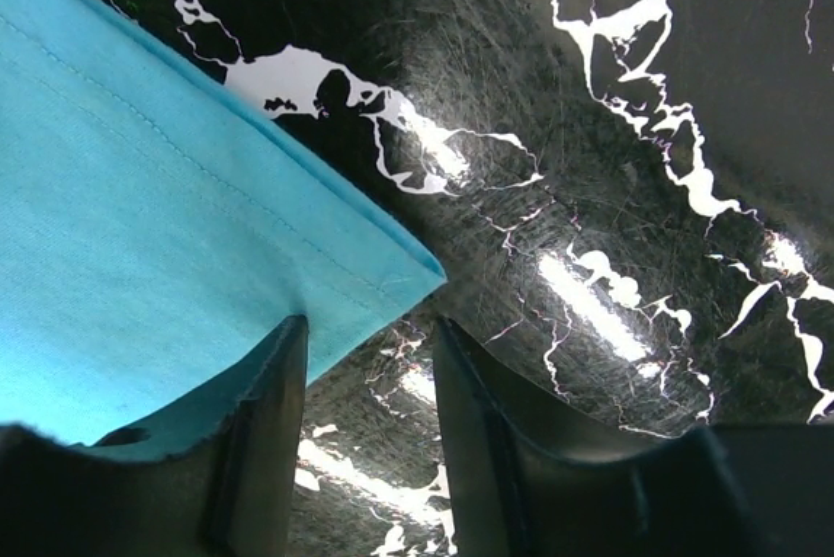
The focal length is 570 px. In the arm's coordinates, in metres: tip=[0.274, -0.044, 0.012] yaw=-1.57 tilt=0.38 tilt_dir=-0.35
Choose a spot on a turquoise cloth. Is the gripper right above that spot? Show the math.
Turquoise cloth: at (115, 226)
Spot straight below the gripper: (366, 325)
Error right in the picture: about -0.056 m
Error up in the picture: about 0.035 m
Picture right, in the arm's axes = (cos(yaw), sin(yaw)) = (cos(-1.57), sin(-1.57)) = (0.001, -1.000)
Picture up, in the arm's axes = (-sin(yaw), cos(yaw)) = (1.000, 0.001)
Move = error right * picture right + error up * picture up = -0.056 * (0.001, -1.000) + 0.035 * (1.000, 0.001) = (0.035, 0.056) m
New position = tip + move = (0.274, -0.044) + (0.035, 0.056) = (0.309, 0.012) m
Distance to move = sqrt(0.035^2 + 0.056^2) = 0.066 m
Lined up (within 0.02 m)? 0.066 >= 0.02, so no
